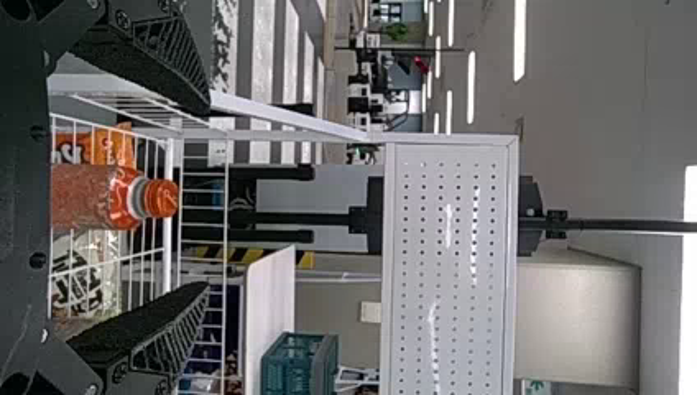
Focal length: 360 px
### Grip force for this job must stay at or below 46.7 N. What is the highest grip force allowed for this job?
The highest grip force allowed is 46.7 N.

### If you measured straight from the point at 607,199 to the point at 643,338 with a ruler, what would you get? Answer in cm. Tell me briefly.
Roughly 85 cm in a straight line.

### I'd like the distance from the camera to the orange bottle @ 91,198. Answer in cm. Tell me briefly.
32 cm, roughly.

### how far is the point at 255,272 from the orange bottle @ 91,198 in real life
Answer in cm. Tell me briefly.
99 cm or so.

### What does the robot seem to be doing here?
It seems to be handling a bottle at a white wire basket, either picking it up or putting it down.

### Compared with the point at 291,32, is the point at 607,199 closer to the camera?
Yes.

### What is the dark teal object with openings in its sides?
It looks like a plastic crate or basket.

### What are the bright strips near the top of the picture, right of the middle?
Ceiling lights

